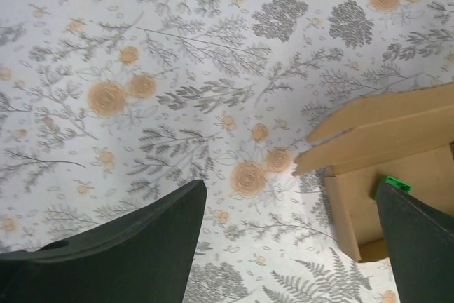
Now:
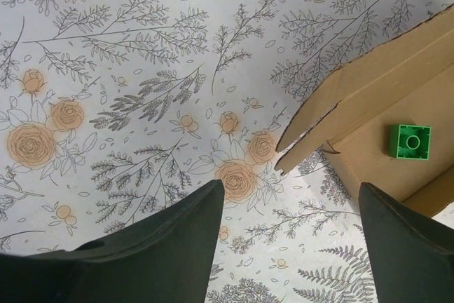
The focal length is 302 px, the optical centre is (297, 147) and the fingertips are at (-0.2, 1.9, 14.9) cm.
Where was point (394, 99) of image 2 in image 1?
[390, 156]
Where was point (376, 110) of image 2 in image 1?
[374, 158]
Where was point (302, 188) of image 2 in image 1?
[298, 203]
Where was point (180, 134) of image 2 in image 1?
[219, 128]
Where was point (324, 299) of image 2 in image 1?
out of view
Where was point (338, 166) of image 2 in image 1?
[334, 191]
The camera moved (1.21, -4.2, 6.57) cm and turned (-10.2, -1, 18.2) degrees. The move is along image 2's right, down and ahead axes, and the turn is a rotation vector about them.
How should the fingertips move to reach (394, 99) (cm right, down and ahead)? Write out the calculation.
In image 1: (390, 156)
Lens distortion: small
Without the rotation = (390, 156) rotated by (10.2, 1, -18.2) degrees = (387, 71)
Shift in y = 71 − 99 = -28 px
Pixels from centre = 71 − 147 = -76 px
Depth = (focal length × move down − pixels from centre × move ahead) ÷ shift = (302 × (-4.2) − (-76) × 6.57) ÷ (-28) = (-1268.4 − (-499.32)) ÷ (-28) = -769.08 ÷ (-28) = 27.5 cm
Right of the camera = (x − centre x) × depth ÷ focal length = (394 − 297) × 27.5 ÷ 302 = 8.8 cm
Down from the camera = (y − centre y) × depth ÷ focal length = (99 − 147) × 27.5 ÷ 302 = -4.4 cm
From the fingertips = (right, down, depth) − fingertips = (8.8, -4.4, 27.5) − (-0.2, 1.9, 14.9) = (9.0, -6.3, 12.6) cm
Between the fingers? no
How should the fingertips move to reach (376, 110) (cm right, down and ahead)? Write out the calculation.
In image 1: (374, 158)
Lens distortion: small
Without the rotation = (374, 158) rotated by (10.2, 1, -18.2) degrees = (372, 79)
Shift in y = 79 − 110 = -31 px
Pixels from centre = 79 − 147 = -68 px
Depth = (focal length × move down − pixels from centre × move ahead) ÷ shift = (302 × (-4.2) − (-68) × 6.57) ÷ (-31) = (-1268.4 − (-446.76)) ÷ (-31) = -821.64 ÷ (-31) = 26.5 cm
Right of the camera = (x − centre x) × depth ÷ focal length = (376 − 297) × 26.5 ÷ 302 = 6.9 cm
Down from the camera = (y − centre y) × depth ÷ focal length = (110 − 147) × 26.5 ÷ 302 = -3.2 cm
From the fingertips = (right, down, depth) − fingertips = (6.9, -3.2, 26.5) − (-0.2, 1.9, 14.9) = (7.1, -5.1, 11.6) cm
Between the fingers? no
